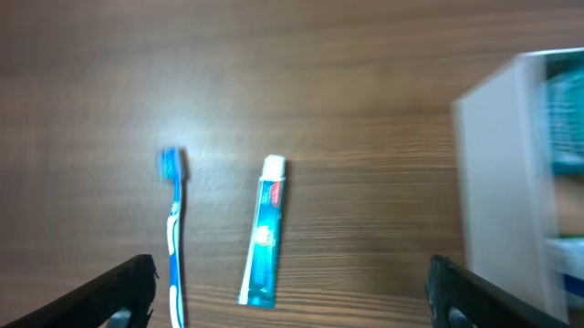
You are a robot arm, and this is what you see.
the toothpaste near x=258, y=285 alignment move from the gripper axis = left: 3 cm, then down: 15 cm
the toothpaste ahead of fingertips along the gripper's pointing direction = 13 cm
